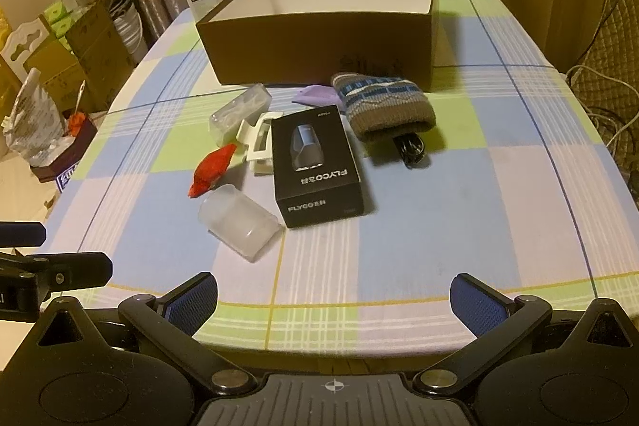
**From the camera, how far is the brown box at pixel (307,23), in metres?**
0.422 m.

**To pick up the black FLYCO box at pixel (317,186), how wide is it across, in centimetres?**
7.9 cm.

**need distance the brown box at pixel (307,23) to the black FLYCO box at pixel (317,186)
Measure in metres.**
0.233 m.

